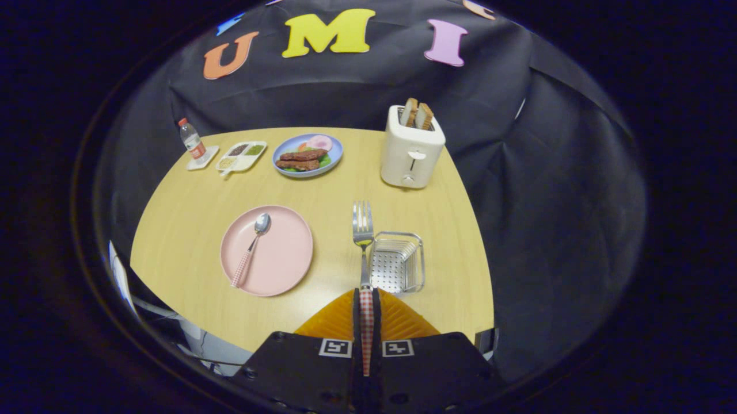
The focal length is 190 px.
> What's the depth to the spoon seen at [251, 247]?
301 millimeters
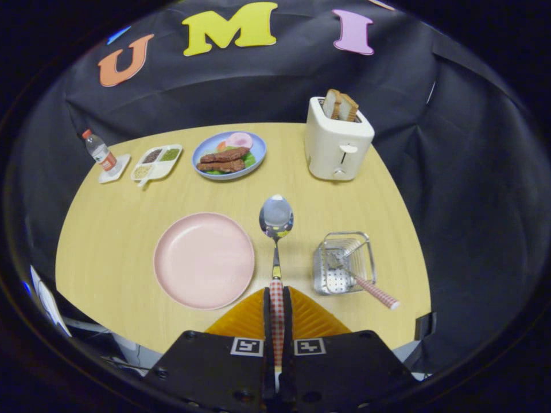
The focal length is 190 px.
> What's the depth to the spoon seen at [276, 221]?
185 millimeters
